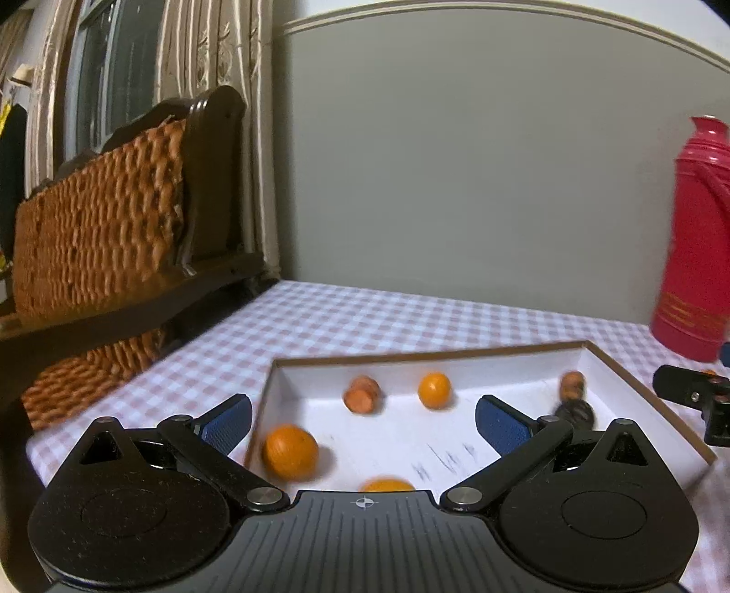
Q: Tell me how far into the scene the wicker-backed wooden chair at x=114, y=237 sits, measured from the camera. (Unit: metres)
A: around 0.552 metres
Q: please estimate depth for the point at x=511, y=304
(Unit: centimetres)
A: around 56.3 centimetres
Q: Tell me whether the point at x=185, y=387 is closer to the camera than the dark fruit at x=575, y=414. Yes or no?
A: no
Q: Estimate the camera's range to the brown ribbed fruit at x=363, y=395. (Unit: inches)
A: around 11.0 inches
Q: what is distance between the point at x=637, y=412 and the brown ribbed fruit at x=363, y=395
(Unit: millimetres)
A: around 255 millimetres
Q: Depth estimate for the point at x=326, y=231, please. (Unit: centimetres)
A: around 64.1 centimetres
